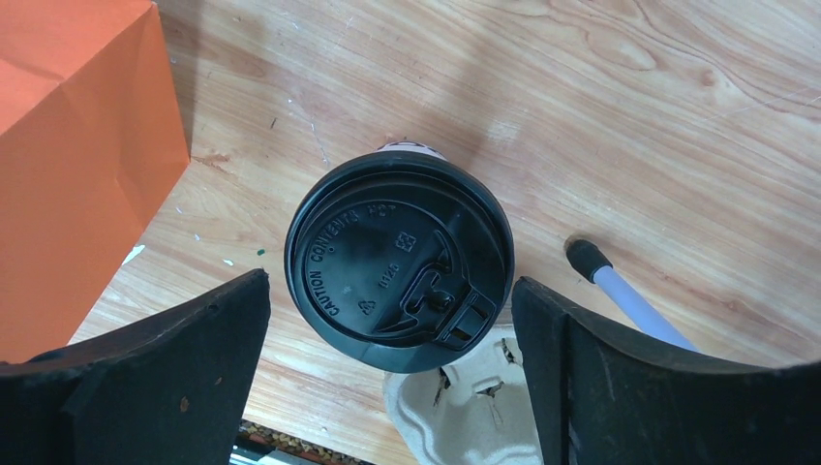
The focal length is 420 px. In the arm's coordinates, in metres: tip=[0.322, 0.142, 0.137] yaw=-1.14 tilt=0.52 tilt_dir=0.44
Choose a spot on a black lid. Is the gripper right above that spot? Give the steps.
Black lid: at (400, 242)
Spot straight below the gripper: (390, 273)
Offset right in the picture: about 0.004 m
Offset up in the picture: about 0.013 m
Picture right, in the arm's axes = (cos(yaw), sin(yaw)) = (cos(-1.14), sin(-1.14)) = (0.418, -0.909)
Picture up, in the arm's axes = (-sin(yaw), cos(yaw)) = (0.909, 0.418)
Move = offset right * picture right + offset up * picture up = 0.004 * (0.418, -0.909) + 0.013 * (0.909, 0.418) = (0.013, 0.002) m
Target = tip + move = (0.322, 0.142) + (0.013, 0.002) = (0.335, 0.144) m
Distance to move = sqrt(0.013^2 + 0.002^2) = 0.013 m
Lined up (within 0.02 m)? 0.013 < 0.02, so yes
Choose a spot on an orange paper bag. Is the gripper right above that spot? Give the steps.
Orange paper bag: at (98, 144)
Spot straight below the gripper: (390, 273)
Offset right in the picture: about -0.123 m
Offset up in the picture: about 0.043 m
Picture right, in the arm's axes = (cos(yaw), sin(yaw)) = (cos(-1.14), sin(-1.14)) = (0.418, -0.909)
Picture up, in the arm's axes = (-sin(yaw), cos(yaw)) = (0.909, 0.418)
Move = offset right * picture right + offset up * picture up = -0.123 * (0.418, -0.909) + 0.043 * (0.909, 0.418) = (-0.012, 0.130) m
Target = tip + move = (0.322, 0.142) + (-0.012, 0.130) = (0.310, 0.272) m
Distance to move = sqrt((-0.012)^2 + 0.130^2) = 0.131 m
Lined up (within 0.02 m)? 0.131 >= 0.02, so no
